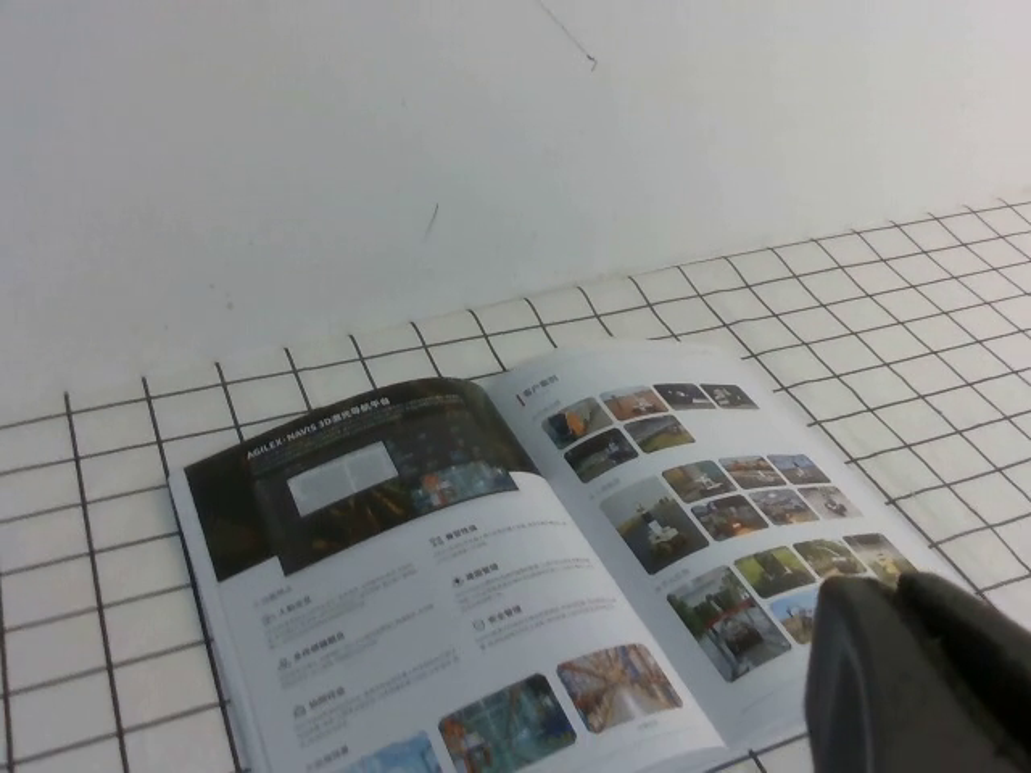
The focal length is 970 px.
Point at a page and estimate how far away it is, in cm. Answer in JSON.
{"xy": [413, 611], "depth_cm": 51.8}
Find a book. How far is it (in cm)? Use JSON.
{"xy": [553, 567], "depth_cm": 54.1}
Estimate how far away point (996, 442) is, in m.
0.712
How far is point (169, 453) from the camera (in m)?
0.618
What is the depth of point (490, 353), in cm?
73.0
